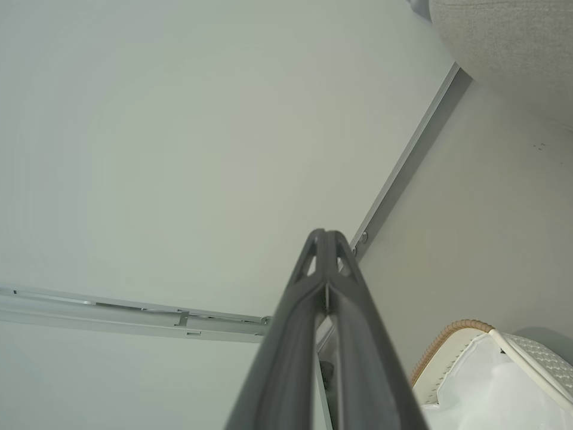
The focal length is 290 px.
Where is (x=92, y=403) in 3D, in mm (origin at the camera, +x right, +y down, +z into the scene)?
(-437, 423, 653)

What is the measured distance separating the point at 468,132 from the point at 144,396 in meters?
1.000

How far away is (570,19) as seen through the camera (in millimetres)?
175

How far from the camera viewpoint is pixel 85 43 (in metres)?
0.569

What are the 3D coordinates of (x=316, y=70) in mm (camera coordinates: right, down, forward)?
(64, -308, 641)

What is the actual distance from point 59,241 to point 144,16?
1.868 ft

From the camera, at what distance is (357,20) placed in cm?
59.6

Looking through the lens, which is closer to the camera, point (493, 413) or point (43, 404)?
point (493, 413)

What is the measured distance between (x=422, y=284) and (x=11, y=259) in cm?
104.4

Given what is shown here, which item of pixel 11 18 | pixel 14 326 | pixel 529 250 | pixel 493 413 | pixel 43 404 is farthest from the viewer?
pixel 14 326

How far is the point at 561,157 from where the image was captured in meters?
0.443

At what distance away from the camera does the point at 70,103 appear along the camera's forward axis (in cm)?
61.4

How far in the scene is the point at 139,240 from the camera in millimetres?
815

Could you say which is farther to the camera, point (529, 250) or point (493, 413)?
point (529, 250)

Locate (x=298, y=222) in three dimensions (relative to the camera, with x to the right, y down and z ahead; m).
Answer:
(0.034, 0.020, 0.849)

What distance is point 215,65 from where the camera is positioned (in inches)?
24.40

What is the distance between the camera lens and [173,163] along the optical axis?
2.348 feet

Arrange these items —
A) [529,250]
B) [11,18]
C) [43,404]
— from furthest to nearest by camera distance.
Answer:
[43,404] → [11,18] → [529,250]

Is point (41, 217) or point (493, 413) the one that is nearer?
point (493, 413)

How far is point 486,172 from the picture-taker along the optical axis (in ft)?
1.912

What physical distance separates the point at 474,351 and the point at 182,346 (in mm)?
756

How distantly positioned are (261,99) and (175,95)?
0.173 meters

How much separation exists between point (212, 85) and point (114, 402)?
740mm
